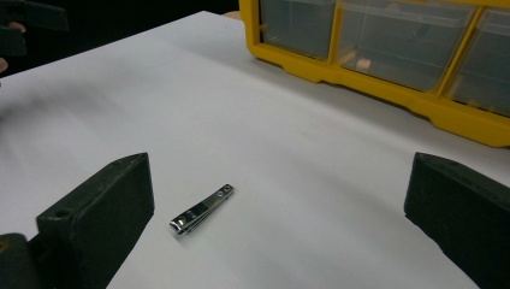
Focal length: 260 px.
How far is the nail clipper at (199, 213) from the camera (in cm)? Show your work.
True span ≈ 5.5 cm
Edge pixels: (175, 229), (234, 190)
Apparent span = √((234 − 175)² + (229 − 190)²) = 71 px
Depth = focal length × true span ÷ apparent span = 260 × 5.5 ÷ 71 = 20.1 cm
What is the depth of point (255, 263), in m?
0.174
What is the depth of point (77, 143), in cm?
28.5
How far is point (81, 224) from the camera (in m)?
0.058
